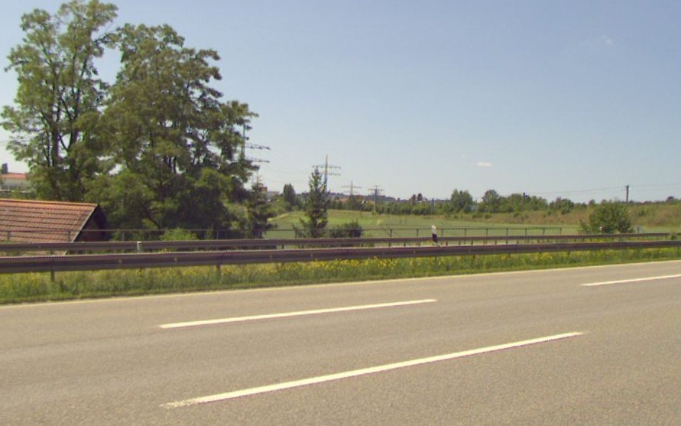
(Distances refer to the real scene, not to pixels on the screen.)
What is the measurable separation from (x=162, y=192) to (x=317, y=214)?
12.3 m

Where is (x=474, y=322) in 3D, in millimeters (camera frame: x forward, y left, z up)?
(11338, -1938, -1547)

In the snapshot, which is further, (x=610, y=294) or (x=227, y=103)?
(x=227, y=103)

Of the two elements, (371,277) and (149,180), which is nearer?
(371,277)

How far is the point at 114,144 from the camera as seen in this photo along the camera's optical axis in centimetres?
3775

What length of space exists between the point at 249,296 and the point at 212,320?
357 centimetres

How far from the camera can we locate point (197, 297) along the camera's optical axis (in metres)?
14.1

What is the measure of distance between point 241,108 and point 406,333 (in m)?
29.5

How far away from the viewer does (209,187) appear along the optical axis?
35.4 meters

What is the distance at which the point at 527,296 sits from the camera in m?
15.3

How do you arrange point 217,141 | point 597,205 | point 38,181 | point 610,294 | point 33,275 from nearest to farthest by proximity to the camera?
point 33,275 < point 610,294 < point 217,141 < point 38,181 < point 597,205

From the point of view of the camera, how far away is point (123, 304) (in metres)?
12.8

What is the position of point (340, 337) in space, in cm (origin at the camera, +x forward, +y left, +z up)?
(958, 1, -151)

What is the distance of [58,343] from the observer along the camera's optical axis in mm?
8691

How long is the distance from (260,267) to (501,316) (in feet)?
24.1

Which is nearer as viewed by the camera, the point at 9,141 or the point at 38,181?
the point at 9,141

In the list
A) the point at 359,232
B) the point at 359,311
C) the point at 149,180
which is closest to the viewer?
the point at 359,311

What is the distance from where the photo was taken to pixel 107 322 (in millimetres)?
10565

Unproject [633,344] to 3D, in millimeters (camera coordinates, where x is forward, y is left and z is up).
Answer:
(9539, -3535, -1534)

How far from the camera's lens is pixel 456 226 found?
48.7m

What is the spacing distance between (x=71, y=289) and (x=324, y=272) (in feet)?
21.4

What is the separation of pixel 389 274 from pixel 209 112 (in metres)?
19.7

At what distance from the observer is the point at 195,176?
36.0 metres
